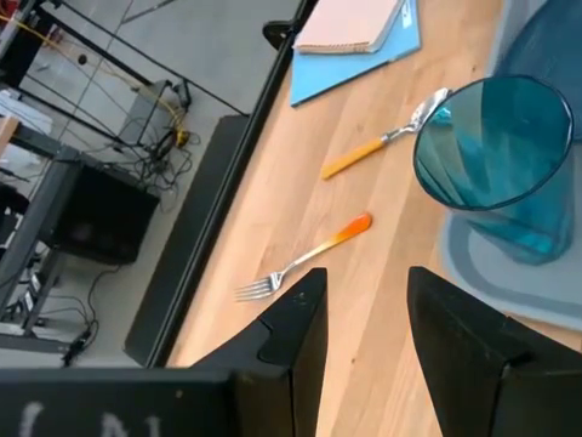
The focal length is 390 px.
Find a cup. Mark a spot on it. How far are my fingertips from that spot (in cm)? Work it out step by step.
Where the fingertips would meet: at (368, 291), depth ≈ 11.0 cm
Cup: at (494, 157), depth ≈ 29.4 cm
Forward = object depth - fingertip depth = 29.4 - 11.0 = 18.4 cm
Right of the fingertips ≈ 11.1 cm
Down from the fingertips ≈ -6.8 cm
Straight-line distance = √(forward² + right² + down²) = √(18.4² + 11.1² + (-6.8)²) = 22.5 cm
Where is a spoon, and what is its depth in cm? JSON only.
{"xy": [335, 165], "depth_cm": 51.8}
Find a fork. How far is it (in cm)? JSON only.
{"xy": [262, 289], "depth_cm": 51.6}
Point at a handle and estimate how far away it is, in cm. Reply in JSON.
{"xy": [372, 146], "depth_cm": 49.0}
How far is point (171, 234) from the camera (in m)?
2.318
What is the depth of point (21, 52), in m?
2.548
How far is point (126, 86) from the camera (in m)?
3.236
